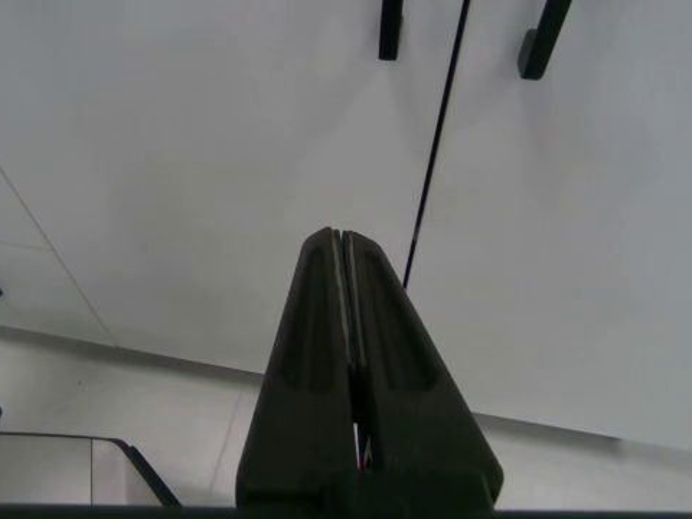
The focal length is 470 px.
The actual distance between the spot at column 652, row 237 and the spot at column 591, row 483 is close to 46.6cm.
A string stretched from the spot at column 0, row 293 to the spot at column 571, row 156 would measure 66.3cm.
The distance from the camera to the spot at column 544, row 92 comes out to 27.5cm.
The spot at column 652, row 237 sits 34.8cm from the camera.
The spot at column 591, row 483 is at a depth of 66.4cm.
